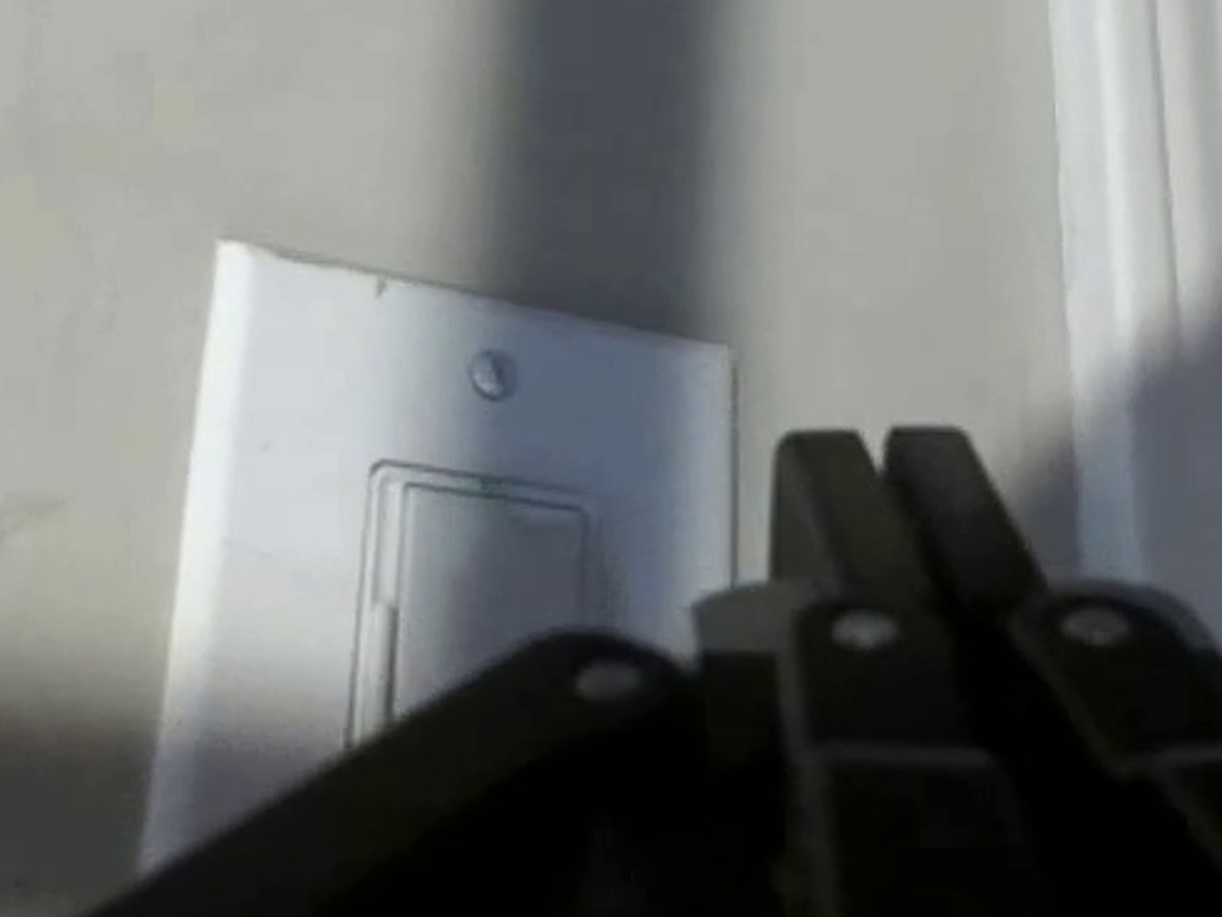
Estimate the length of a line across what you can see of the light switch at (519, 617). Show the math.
Real span ≈ 3.5 cm
Edges: (365, 601), (605, 626)
Apparent span = √((605 − 365)² + (626 − 601)²) = 241 px
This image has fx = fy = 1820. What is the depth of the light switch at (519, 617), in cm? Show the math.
Distance from the camera = focal length × real span ÷ apparent span = 1820 × 3.5 ÷ 241 = 26.4 cm
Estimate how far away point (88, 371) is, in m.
0.24
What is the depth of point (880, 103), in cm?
31.6
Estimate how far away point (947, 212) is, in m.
0.32
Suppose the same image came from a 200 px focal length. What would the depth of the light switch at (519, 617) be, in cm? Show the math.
Distance from the camera = focal length × real span ÷ apparent span = 200 × 3.5 ÷ 241 = 2.9 cm
